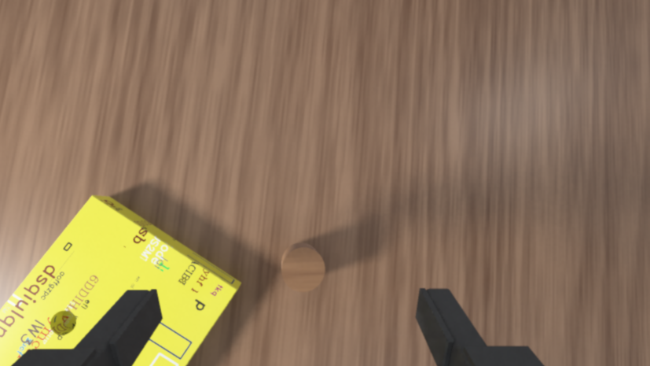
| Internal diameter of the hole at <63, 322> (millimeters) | 13 |
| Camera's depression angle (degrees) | 80 |
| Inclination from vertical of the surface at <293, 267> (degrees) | 90 |
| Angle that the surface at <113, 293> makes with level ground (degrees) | 0 |
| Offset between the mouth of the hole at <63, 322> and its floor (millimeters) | 9 |
